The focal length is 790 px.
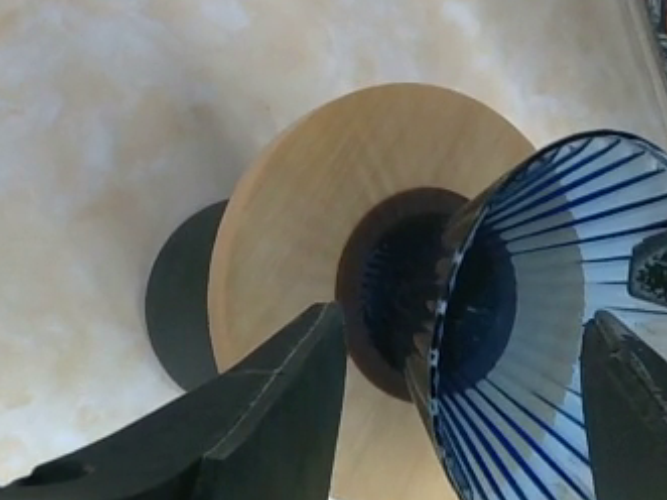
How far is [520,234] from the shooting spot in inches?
7.78

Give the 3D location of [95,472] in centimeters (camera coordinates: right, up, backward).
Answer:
(-2.2, -2.1, -7.8)

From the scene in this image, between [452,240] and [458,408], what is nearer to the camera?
[452,240]

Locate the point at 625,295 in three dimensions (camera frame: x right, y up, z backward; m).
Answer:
(0.078, -0.012, -0.202)

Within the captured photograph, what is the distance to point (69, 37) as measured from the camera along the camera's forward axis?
32.0 cm

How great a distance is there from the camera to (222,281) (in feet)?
0.64

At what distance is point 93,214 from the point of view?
32.2 centimetres

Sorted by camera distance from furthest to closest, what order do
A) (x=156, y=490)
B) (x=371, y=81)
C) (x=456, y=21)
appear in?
(x=456, y=21)
(x=371, y=81)
(x=156, y=490)

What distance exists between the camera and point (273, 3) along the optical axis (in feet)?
1.18

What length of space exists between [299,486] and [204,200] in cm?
23.9

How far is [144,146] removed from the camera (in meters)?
0.33

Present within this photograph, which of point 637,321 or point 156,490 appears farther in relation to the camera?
point 637,321

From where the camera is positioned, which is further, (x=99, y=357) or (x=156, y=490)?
(x=99, y=357)

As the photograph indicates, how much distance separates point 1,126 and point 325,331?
220 mm

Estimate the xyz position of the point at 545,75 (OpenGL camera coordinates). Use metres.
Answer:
(0.120, 0.099, -0.434)

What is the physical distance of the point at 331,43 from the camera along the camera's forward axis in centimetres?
37.2

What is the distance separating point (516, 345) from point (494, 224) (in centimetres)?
4.6

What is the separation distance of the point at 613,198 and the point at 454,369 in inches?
2.65

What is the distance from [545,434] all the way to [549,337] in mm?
27

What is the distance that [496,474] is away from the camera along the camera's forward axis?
190 millimetres

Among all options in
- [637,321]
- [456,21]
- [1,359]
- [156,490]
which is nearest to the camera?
[156,490]

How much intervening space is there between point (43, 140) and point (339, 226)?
0.16m

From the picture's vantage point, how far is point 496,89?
417 mm
